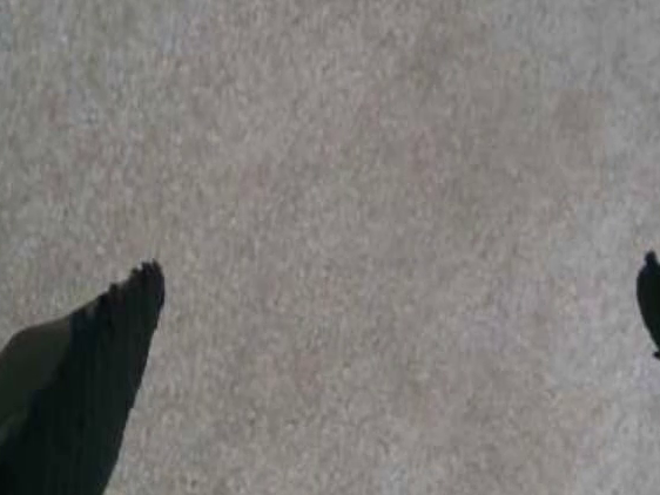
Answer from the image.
**Question:** Looking at this photo, what's the depth of the point at x=335, y=357?
**Answer:** Depth: 26.0 cm.

**Question:** How far does the camera sit from the point at x=192, y=169?
**Answer:** Close to 26.1 cm.

**Question:** How far back from the lens is the point at x=547, y=0?
**Answer:** The camera is 30.4 cm from the point at x=547, y=0.

**Question:** How far away from the viewer does the point at x=215, y=93 sit?
**Answer:** About 26.8 cm from the camera.

**Question:** How distant is the point at x=231, y=291 from the point at x=335, y=357?
**Answer:** I get 5.1 cm.

**Question:** Tell me the distance from the viewpoint to the point at x=162, y=467.
**Answer:** Estimated at 24.2 cm.

**Question:** Depth reading at the point at x=231, y=291?
**Answer:** Its depth is about 25.7 cm.

**Question:** depth from camera for the point at x=374, y=359
**Answer:** The camera is 26.3 cm from the point at x=374, y=359.

